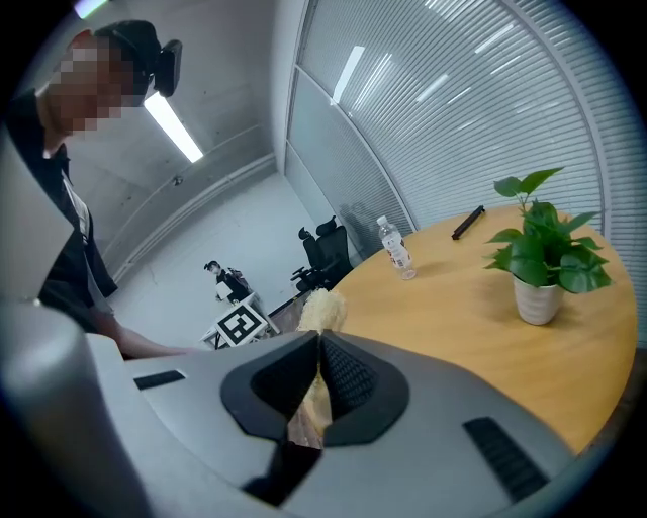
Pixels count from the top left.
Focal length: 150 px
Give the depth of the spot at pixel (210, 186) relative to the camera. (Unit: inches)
The depth is 100.8 inches.
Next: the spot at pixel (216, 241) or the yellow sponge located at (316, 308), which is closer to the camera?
The yellow sponge located at (316, 308).
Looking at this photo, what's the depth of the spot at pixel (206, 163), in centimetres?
About 217.8 centimetres from the camera.
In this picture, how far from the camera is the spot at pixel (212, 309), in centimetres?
About 272.3 centimetres from the camera.
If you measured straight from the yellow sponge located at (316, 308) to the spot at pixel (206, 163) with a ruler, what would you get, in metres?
The distance is about 3.483 metres.
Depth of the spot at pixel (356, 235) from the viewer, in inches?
The spot at pixel (356, 235) sits about 75.8 inches away.
